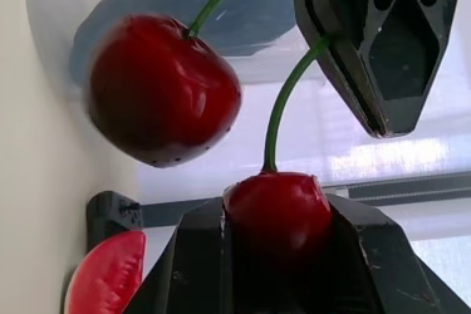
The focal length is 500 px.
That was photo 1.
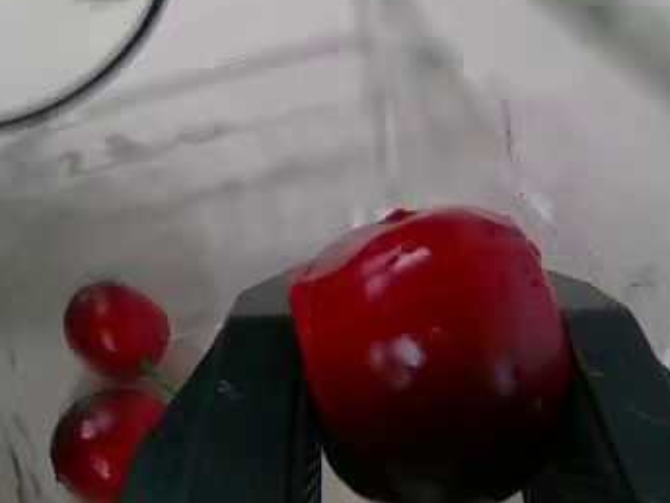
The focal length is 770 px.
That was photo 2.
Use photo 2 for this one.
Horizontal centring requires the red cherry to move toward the right.
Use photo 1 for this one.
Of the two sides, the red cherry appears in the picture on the left.
